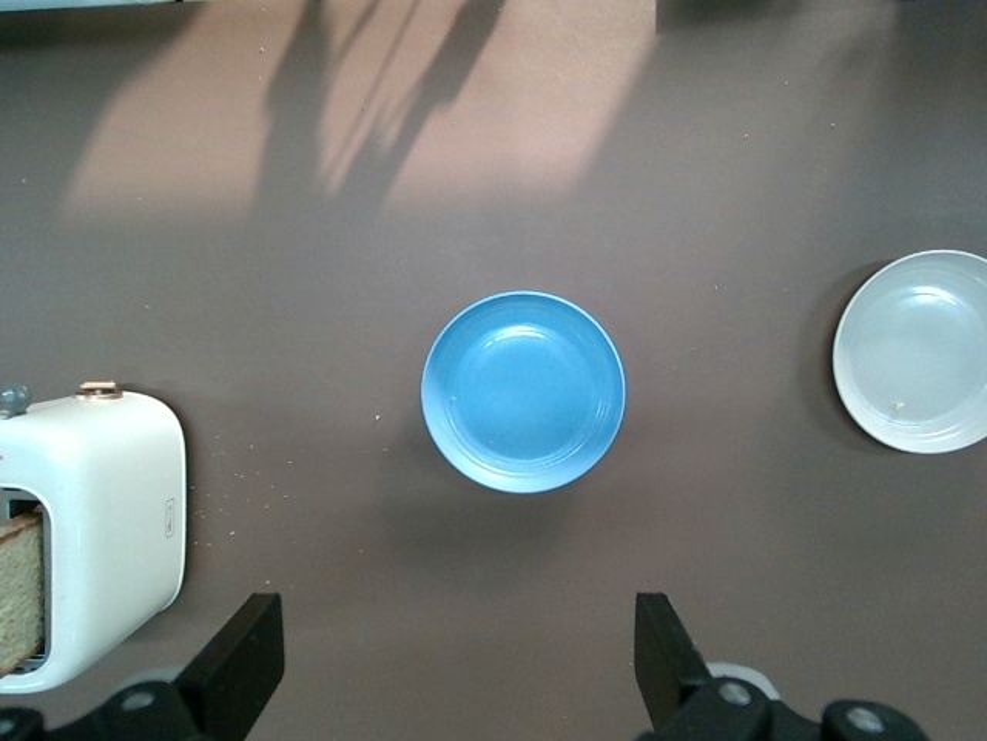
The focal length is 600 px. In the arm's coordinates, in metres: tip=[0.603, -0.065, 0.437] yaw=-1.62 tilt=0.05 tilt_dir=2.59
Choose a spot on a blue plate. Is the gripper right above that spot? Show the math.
Blue plate: at (522, 382)
Going straight down, the gripper lands at: (499, 380)
Offset right in the image ≈ 0.023 m
Offset up in the image ≈ -0.002 m
Image right, in the arm's axes = (cos(yaw), sin(yaw)) = (cos(-1.62), sin(-1.62)) = (-0.049, -0.999)
Image up, in the arm's axes = (-sin(yaw), cos(yaw)) = (0.999, -0.049)
Move = offset right × image right + offset up × image up = 0.023 × (-0.049, -0.999) + (-0.002) × (0.999, -0.049) = (-0.003, -0.023) m
New position = tip + move = (0.603, -0.065) + (-0.003, -0.023) = (0.600, -0.088) m
Length of the move = √((-0.003)² + (-0.023)²) = 0.023 m
Lined up (within 0.02 m)? 0.023 ≥ 0.02, so no
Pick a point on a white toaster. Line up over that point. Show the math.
White toaster: at (97, 454)
Going straight down, the gripper lands at: (499, 380)
Offset right in the image ≈ -0.323 m
Offset up in the image ≈ -0.037 m
Image right, in the arm's axes = (cos(yaw), sin(yaw)) = (cos(-1.62), sin(-1.62)) = (-0.049, -0.999)
Image up, in the arm's axes = (-sin(yaw), cos(yaw)) = (0.999, -0.049)
Move = offset right × image right + offset up × image up = -0.323 × (-0.049, -0.999) + (-0.037) × (0.999, -0.049) = (-0.021, 0.324) m
New position = tip + move = (0.603, -0.065) + (-0.021, 0.324) = (0.582, 0.259) m
Length of the move = √((-0.021)² + 0.324²) = 0.325 m
Lined up before the move (within 0.02 m)? 0.325 ≥ 0.02, so no
